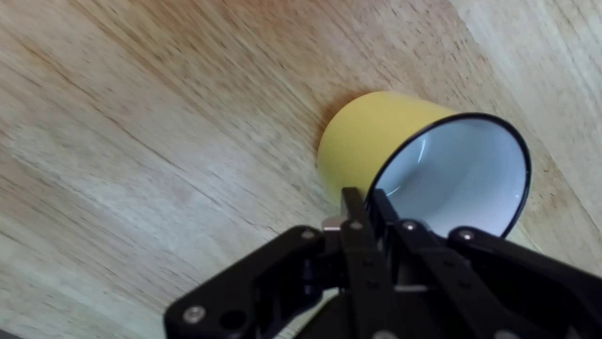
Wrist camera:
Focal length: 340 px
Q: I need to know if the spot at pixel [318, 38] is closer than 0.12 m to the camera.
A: no
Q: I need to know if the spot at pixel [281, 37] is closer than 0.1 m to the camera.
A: no
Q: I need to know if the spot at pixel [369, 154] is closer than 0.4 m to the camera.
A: yes
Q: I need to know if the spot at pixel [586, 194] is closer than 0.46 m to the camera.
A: yes
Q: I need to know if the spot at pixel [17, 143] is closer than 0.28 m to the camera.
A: yes
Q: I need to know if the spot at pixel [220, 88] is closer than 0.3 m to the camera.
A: yes
